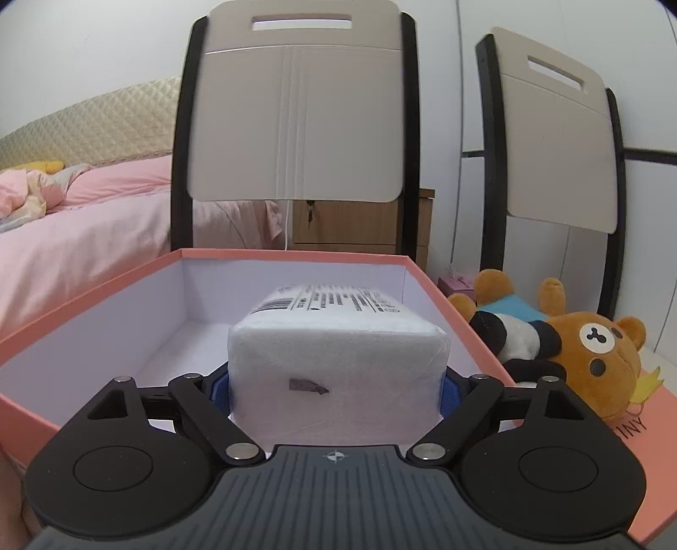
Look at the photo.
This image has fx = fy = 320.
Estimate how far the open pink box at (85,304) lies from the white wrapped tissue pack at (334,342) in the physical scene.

About 24.1 centimetres

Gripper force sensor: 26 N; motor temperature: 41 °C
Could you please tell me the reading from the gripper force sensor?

The gripper force sensor reads 26 N.

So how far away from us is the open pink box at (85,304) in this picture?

About 21.1 centimetres

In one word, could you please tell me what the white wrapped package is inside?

Box

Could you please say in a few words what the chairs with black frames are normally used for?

Sitting on

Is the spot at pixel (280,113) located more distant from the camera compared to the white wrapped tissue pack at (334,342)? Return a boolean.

True

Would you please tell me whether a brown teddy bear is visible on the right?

Yes, it is.

